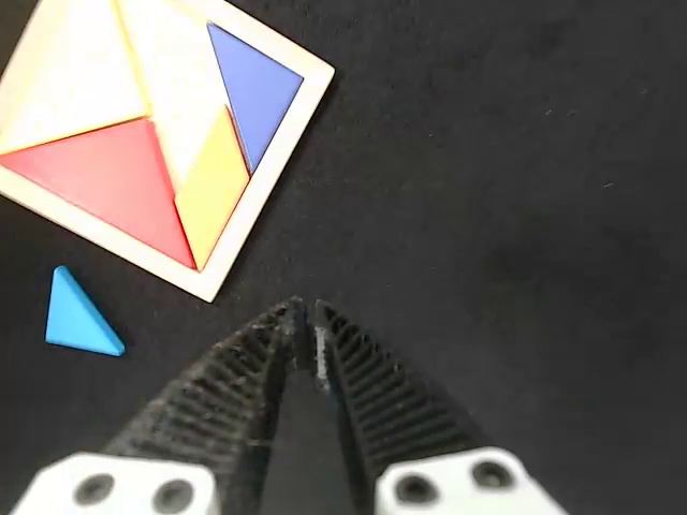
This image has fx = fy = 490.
Input: Depth estimate for point (354, 45), please.
[a] 14.3cm
[b] 22.3cm
[c] 54.3cm
[d] 34.8cm
Output: [b] 22.3cm
Input: In this picture, how far from the camera is point (107, 354)?
[a] 23.2cm
[b] 15.2cm
Output: [a] 23.2cm
Input: Range to point (154, 351)?
[a] 13.2cm
[b] 23.4cm
Output: [b] 23.4cm
Input: Please report how much more distance separates the camera from point (171, 151) than from point (397, 414).
[a] 26.9cm
[b] 12.8cm
[c] 18.6cm
Output: [b] 12.8cm
Input: Along the viewing direction, how far away is point (120, 248)?
[a] 22.1cm
[b] 5.4cm
[c] 8.6cm
[d] 13.8cm
Output: [a] 22.1cm
Input: Range to point (366, 347)?
[a] 30.8cm
[b] 11.1cm
[c] 15.6cm
[d] 21.9cm
Output: [b] 11.1cm
Input: Could you work out the distance between point (154, 351) and point (120, 248)?
[a] 5.2cm
[b] 7.7cm
Output: [a] 5.2cm
